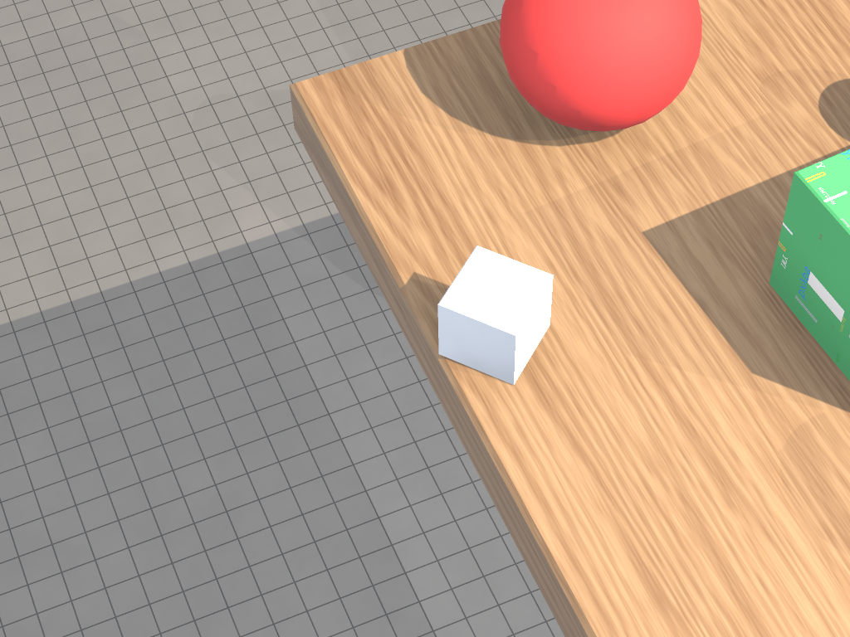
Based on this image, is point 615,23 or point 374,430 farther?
point 374,430

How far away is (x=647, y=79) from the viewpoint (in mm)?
644

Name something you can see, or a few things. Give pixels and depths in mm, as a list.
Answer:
- block (495,314): 595 mm

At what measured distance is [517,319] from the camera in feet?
1.946

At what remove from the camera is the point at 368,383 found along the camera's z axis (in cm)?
171.8

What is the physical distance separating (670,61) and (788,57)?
0.091m

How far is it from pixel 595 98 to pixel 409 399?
1.075 meters

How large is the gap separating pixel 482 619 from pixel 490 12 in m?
0.809

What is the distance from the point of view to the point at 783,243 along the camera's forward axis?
0.617 meters

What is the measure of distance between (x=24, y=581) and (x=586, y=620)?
1.125 meters

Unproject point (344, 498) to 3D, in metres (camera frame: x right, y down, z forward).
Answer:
(-0.078, 0.172, 1.637)

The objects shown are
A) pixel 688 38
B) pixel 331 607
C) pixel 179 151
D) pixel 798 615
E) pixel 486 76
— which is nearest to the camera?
pixel 798 615

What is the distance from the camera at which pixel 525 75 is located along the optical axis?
65.7 centimetres

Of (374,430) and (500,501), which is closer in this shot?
(500,501)

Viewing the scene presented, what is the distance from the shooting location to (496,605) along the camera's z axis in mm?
1564

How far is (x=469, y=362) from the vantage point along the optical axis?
61.6cm

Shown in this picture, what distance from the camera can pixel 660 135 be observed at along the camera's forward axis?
2.254ft

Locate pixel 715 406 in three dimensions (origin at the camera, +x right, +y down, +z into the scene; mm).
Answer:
(103, 31, 606)
